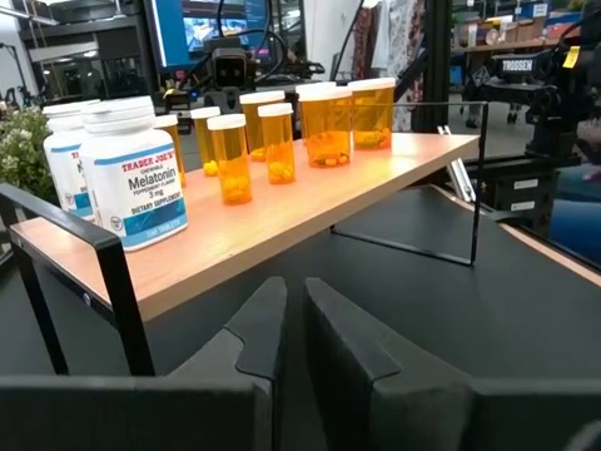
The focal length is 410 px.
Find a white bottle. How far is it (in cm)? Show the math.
Position in the image: (129, 150)
Opposite edges: (118, 100), (144, 246)
Size in the image = √((144 - 118)² + (246 - 100)²) = 148 px
Physical size ≈ 8.3 cm
Depth = focal length × physical size / size in the image = 410 × 8.3 / 148 = 23.0 cm
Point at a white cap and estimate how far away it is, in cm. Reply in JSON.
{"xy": [232, 120], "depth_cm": 27.7}
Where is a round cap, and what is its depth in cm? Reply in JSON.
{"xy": [273, 110], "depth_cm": 31.1}
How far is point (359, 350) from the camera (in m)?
0.067
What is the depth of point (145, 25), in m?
1.241
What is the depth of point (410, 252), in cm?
51.7
